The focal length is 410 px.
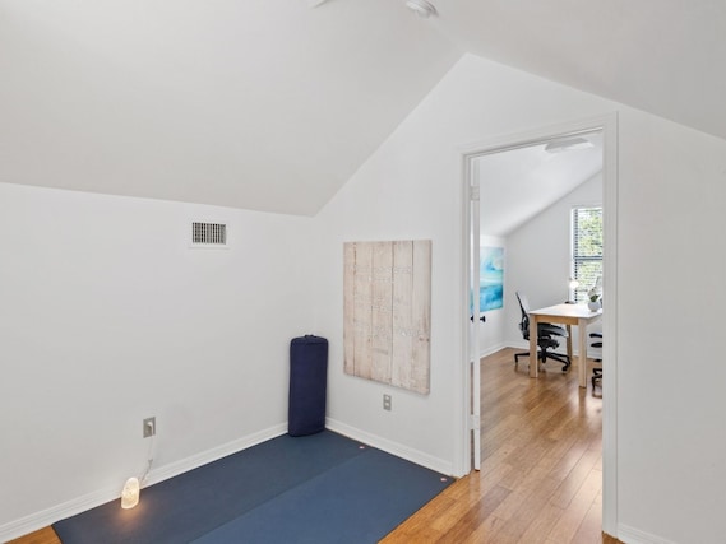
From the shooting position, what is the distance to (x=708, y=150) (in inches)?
73.2

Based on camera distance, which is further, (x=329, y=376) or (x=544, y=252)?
(x=544, y=252)

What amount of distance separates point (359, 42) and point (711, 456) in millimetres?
2647

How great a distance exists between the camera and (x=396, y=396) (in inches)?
120

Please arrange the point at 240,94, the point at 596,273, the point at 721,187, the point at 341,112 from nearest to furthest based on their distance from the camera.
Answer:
the point at 721,187 → the point at 240,94 → the point at 341,112 → the point at 596,273

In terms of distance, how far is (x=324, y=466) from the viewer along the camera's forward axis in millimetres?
2824

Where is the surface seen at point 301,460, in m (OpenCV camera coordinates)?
(-0.44, 1.36, 2.92)

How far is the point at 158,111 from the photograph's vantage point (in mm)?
2069

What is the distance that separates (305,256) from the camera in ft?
11.7

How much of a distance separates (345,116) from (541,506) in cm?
267

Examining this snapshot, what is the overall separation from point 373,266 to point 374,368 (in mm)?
793

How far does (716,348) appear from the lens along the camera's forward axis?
186 cm

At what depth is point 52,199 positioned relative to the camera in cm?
218

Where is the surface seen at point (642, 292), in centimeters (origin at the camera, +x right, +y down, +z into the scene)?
(139, 10, 204)

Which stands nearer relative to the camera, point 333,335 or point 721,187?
point 721,187

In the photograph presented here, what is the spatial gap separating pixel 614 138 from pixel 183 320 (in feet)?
9.13

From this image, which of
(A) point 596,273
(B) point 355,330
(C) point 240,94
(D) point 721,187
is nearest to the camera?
(D) point 721,187

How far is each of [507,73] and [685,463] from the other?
2277 mm

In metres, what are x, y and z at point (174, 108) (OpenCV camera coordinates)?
(-0.98, -0.85, 2.10)

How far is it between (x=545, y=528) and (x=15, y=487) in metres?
2.77

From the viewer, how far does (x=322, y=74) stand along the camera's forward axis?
230 cm

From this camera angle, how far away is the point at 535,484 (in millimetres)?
2604

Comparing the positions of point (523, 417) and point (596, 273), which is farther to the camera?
point (596, 273)
